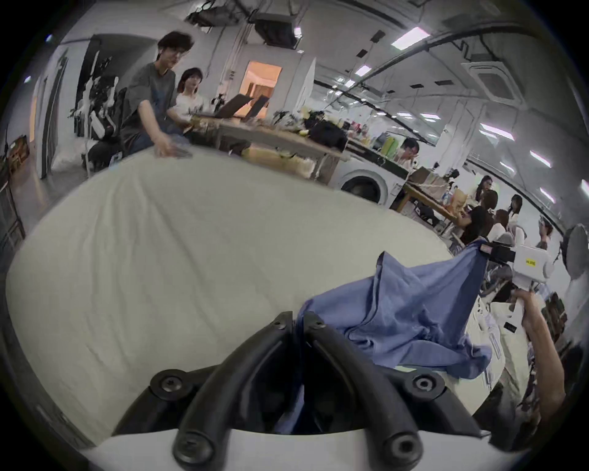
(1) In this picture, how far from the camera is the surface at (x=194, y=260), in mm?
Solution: The camera is 303 millimeters from the surface at (x=194, y=260).
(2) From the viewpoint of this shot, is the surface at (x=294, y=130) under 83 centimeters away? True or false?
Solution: false
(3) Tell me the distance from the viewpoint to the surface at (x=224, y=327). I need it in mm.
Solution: It's 235 millimeters away.
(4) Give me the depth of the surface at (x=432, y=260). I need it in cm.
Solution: Its depth is about 67.3 centimeters.
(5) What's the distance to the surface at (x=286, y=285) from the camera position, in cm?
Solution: About 34.0 centimeters from the camera.
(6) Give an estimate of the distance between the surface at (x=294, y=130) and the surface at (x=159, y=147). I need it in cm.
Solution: Somewhere around 85.5 centimeters.
